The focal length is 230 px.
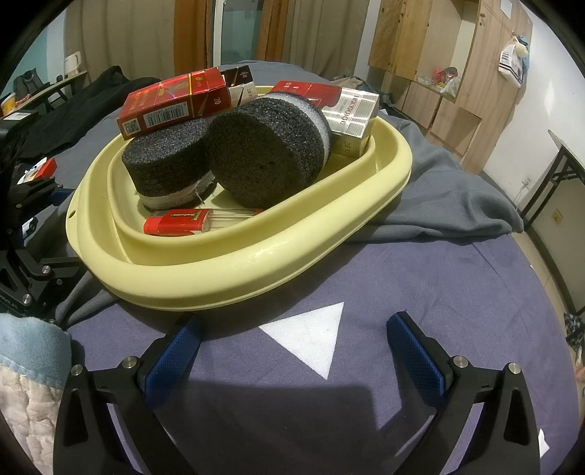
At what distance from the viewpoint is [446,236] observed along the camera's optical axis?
180 mm

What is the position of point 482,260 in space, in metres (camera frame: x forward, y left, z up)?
(0.171, -0.192, -0.016)

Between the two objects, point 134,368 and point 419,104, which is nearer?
point 134,368

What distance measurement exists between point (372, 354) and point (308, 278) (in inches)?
2.64

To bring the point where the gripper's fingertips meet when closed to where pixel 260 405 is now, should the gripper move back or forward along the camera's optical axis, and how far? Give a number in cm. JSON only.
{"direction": "back", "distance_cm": 2.8}

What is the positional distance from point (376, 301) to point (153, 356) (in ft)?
0.453

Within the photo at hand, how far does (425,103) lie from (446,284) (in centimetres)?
189.2

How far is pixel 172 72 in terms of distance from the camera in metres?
0.987

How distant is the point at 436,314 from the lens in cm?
14.0

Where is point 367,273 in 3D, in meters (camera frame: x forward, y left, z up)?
(0.162, -0.056, -0.021)

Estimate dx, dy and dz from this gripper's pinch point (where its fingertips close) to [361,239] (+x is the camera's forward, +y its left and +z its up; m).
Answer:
(0.043, -0.053, 0.040)

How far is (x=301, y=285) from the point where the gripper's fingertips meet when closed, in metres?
0.024

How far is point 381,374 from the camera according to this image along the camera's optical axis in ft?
0.377

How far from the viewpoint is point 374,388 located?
109mm

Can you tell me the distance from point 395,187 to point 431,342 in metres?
0.092

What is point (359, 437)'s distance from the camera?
0.090m

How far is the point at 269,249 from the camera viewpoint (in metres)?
0.090

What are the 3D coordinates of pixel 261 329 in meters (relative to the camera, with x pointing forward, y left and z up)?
(0.130, 0.018, -0.050)

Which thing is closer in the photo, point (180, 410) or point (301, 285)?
point (180, 410)

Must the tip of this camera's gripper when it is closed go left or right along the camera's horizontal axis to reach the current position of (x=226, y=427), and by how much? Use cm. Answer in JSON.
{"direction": "left", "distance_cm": 3.6}

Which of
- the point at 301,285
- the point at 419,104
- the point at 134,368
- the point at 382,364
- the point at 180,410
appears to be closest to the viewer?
the point at 134,368

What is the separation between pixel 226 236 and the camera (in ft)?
0.342

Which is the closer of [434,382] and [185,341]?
[434,382]

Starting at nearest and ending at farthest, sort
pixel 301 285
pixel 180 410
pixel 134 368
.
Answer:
pixel 134 368 < pixel 180 410 < pixel 301 285

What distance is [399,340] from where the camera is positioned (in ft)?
0.372

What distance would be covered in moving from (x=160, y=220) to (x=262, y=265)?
0.086 meters

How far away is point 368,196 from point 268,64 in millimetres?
624
